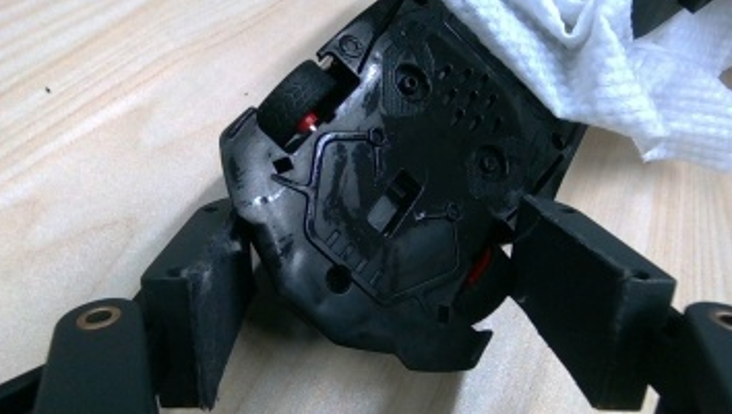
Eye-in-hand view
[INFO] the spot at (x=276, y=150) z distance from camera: 8 cm
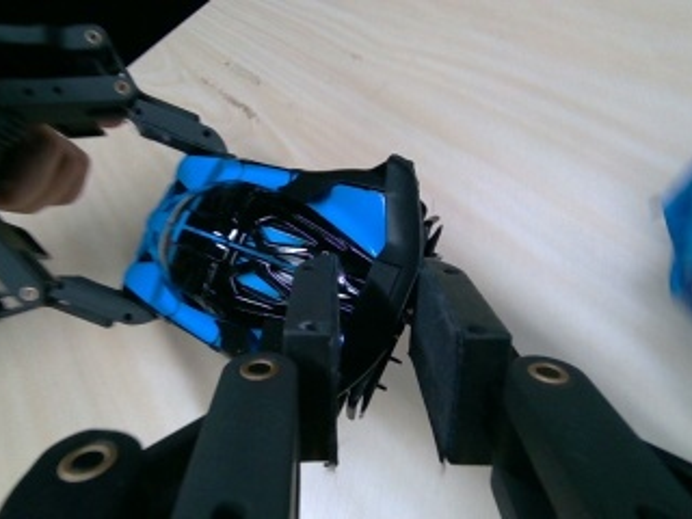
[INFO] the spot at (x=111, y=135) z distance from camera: 40 cm
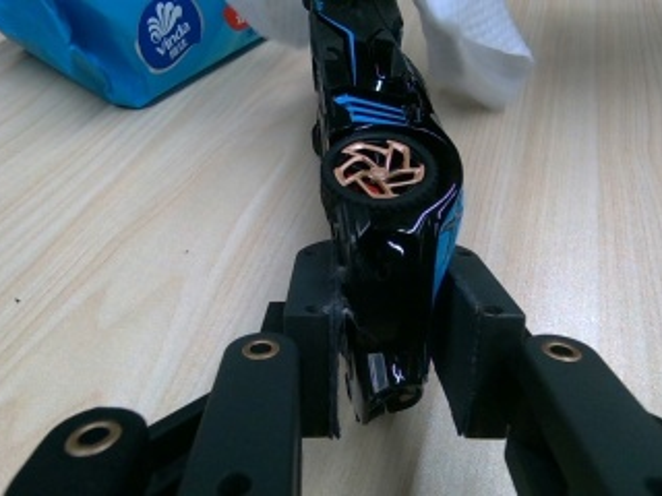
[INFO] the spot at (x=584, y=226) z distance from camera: 16 cm
